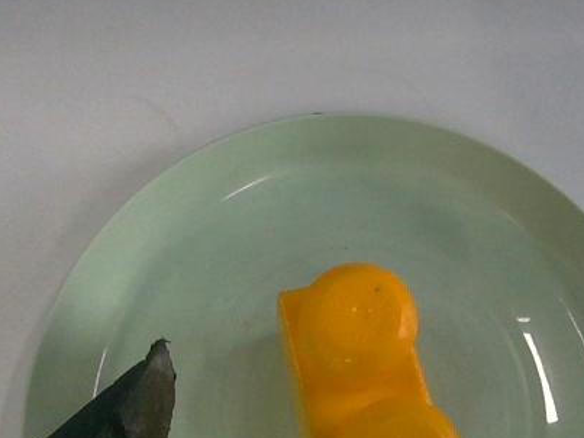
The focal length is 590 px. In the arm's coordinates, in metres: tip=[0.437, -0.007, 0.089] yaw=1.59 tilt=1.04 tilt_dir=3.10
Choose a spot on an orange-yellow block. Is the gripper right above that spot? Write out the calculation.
Orange-yellow block: at (373, 405)
Where the gripper would land: (391, 415)
Offset right in the picture ≈ -0.003 m
Offset up in the picture ≈ 0.003 m
Picture right, in the arm's axes = (cos(yaw), sin(yaw)) = (cos(1.59), sin(1.59)) = (-0.019, 1.000)
Picture up, in the arm's axes = (-sin(yaw), cos(yaw)) = (-1.000, -0.019)
Move = offset right · picture right + offset up · picture up = -0.003 · (-0.019, 1.000) + 0.003 · (-1.000, -0.019) = (-0.003, -0.003) m
New position = tip + move = (0.437, -0.007) + (-0.003, -0.003) = (0.434, -0.010) m
Distance to move = √((-0.003)² + (-0.003)²) = 0.004 m
Lined up (within 0.02 m)? 0.004 < 0.02, so yes
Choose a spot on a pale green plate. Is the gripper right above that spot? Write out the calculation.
Pale green plate: at (199, 267)
Where the gripper would land: (391, 415)
Offset right in the picture ≈ -0.052 m
Offset up in the picture ≈ 0.056 m
Picture right, in the arm's axes = (cos(yaw), sin(yaw)) = (cos(1.59), sin(1.59)) = (-0.019, 1.000)
Picture up, in the arm's axes = (-sin(yaw), cos(yaw)) = (-1.000, -0.019)
Move = offset right · picture right + offset up · picture up = -0.052 · (-0.019, 1.000) + 0.056 · (-1.000, -0.019) = (-0.055, -0.053) m
New position = tip + move = (0.437, -0.007) + (-0.055, -0.053) = (0.382, -0.060) m
Distance to move = √((-0.055)² + (-0.053)²) = 0.076 m
Lined up (within 0.02 m)? 0.076 ≥ 0.02, so no
